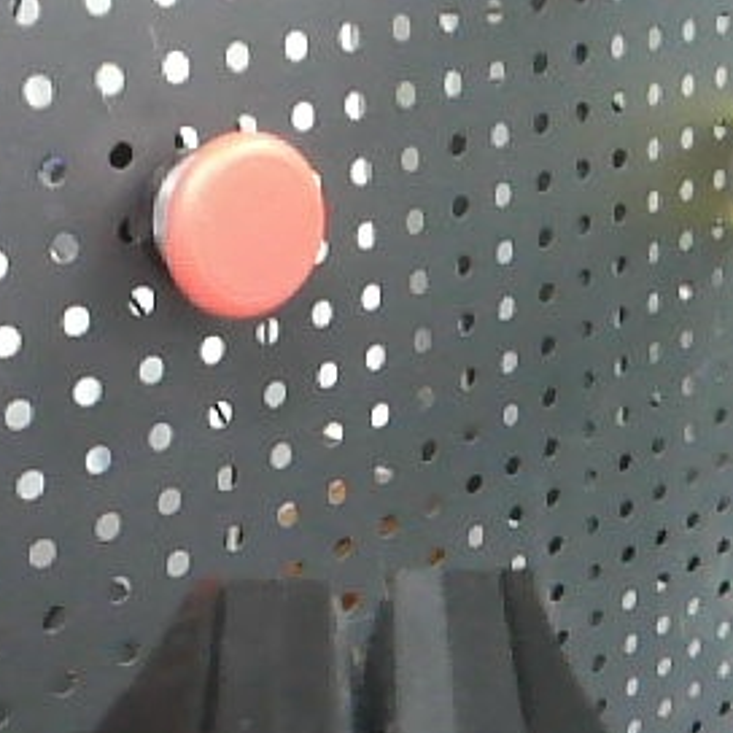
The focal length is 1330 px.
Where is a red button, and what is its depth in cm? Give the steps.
Location: (241, 216)
Endpoints: (179, 286), (305, 160)
Span in pixels = √((305 - 179)² + (286 - 160)²) = 178 px
Real span ≈ 3.7 cm
Distance = focal length · real span / span in pixels = 1330 · 3.7 / 178 = 27.6 cm
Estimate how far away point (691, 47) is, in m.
0.39
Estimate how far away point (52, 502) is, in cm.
28.4
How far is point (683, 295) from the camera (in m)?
0.41
